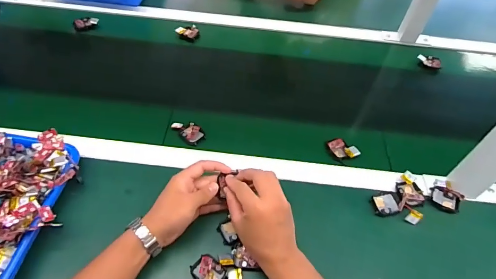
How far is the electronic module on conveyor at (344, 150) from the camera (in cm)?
61.1
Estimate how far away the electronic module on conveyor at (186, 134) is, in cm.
61.9
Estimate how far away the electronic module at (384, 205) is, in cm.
54.6
